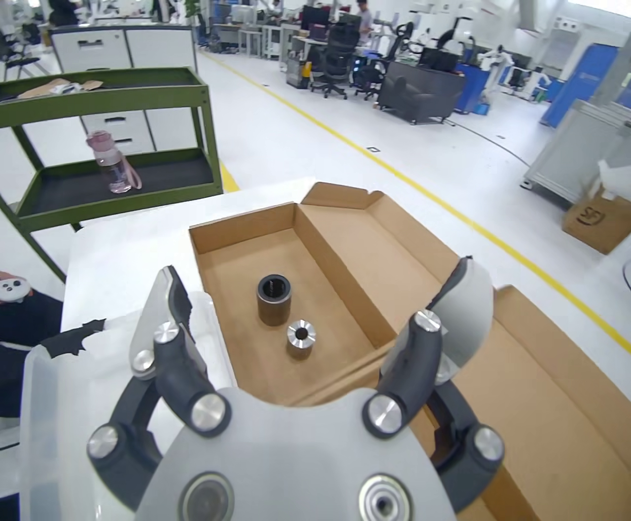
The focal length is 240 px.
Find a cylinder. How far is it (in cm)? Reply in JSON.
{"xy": [274, 288], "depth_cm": 35.4}
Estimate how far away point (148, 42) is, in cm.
120.1
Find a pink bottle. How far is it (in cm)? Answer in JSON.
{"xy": [121, 176], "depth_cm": 85.2}
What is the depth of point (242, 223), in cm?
45.7
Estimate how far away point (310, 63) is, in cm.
385.1
